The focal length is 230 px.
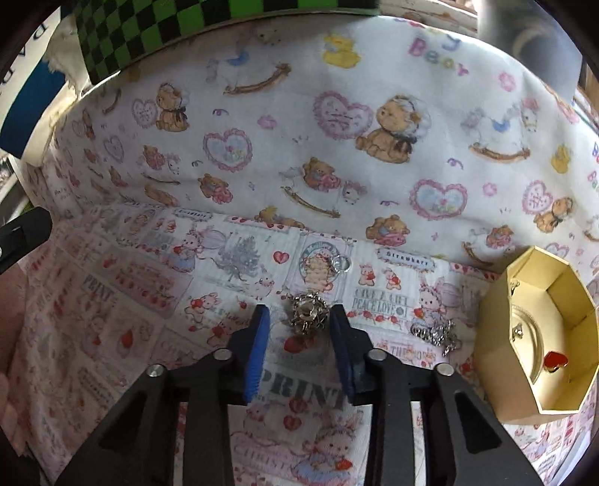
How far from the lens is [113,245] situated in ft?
0.550

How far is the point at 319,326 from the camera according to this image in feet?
0.414

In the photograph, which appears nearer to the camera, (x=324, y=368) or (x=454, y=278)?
(x=324, y=368)

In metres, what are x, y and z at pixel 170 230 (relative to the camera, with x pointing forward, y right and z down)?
(0.173, -0.109, -0.018)

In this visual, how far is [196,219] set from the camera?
18.0cm

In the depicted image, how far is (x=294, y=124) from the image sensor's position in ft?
0.353

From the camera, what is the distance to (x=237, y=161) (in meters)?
0.138

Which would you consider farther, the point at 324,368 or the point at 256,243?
the point at 256,243

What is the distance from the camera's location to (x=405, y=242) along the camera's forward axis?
5.98 inches

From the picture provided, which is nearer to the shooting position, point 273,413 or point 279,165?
point 273,413

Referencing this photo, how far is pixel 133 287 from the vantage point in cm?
13.9

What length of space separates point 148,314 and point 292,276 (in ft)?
0.340

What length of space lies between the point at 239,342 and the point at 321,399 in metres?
0.055

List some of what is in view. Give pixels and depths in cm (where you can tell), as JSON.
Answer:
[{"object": "silver flower-shaped brooch", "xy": [307, 311], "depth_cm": 13.1}, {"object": "gold octagonal box", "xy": [497, 336]}, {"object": "small silver ring", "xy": [341, 262]}]

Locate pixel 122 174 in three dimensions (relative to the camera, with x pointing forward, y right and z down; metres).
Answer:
(0.173, -0.180, -0.080)

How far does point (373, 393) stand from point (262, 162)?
134 mm

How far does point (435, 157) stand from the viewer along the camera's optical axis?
3.80 inches

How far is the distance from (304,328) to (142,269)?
132 mm
